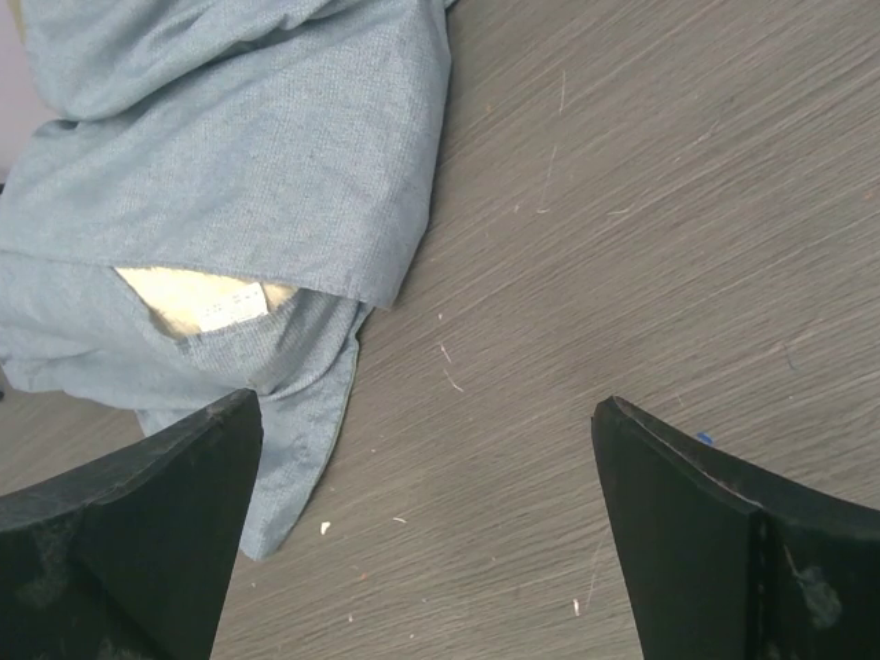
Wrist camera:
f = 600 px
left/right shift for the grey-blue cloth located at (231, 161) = 5.4 inches to the left
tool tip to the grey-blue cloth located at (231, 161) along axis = 10.7 inches
